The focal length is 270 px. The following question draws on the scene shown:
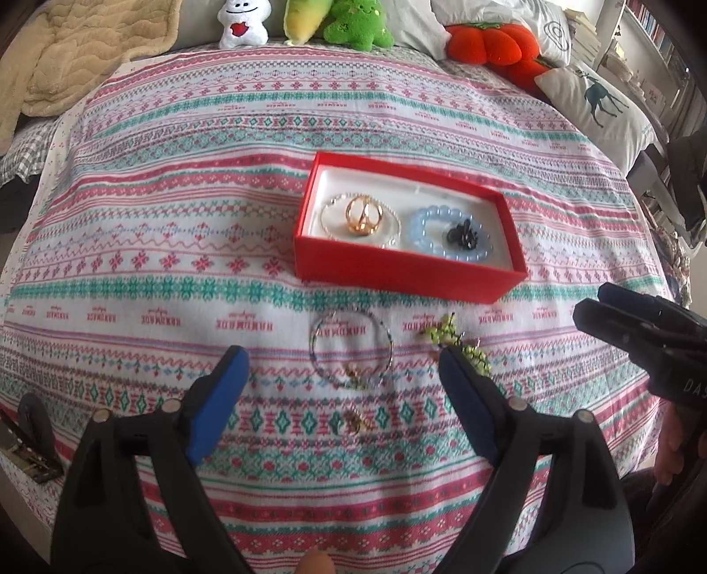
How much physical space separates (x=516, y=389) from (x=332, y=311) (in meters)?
0.17

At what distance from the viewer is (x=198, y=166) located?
239 millimetres

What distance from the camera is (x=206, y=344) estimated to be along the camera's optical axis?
0.554 feet

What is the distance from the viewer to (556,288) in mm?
235

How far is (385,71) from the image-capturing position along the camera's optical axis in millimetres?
342

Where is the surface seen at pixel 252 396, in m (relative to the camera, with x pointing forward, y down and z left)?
(0.162, 0.078, 0.059)

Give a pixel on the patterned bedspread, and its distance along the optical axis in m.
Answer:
[177, 199], 0.214 m

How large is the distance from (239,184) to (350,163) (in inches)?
4.15

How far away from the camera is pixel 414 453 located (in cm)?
15.2

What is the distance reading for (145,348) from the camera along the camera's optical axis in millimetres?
160

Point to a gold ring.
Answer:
[365, 217]

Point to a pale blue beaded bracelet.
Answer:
(418, 230)

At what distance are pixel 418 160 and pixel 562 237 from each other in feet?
0.75

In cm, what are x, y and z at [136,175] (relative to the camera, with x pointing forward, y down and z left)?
(23.2, -12.1, 23.9)

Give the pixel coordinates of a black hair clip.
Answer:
[462, 234]

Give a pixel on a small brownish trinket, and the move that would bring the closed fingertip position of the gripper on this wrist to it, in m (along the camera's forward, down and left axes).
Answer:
(356, 420), offset (0.036, 0.061, -0.010)

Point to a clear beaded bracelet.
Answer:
(329, 208)

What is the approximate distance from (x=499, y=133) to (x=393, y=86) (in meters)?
0.20

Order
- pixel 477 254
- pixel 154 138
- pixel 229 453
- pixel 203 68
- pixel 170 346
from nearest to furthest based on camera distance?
pixel 229 453, pixel 170 346, pixel 477 254, pixel 154 138, pixel 203 68

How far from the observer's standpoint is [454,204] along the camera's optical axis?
22.0 cm

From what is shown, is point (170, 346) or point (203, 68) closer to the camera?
point (170, 346)

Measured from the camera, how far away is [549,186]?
0.33 metres

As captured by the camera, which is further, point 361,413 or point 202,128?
point 202,128
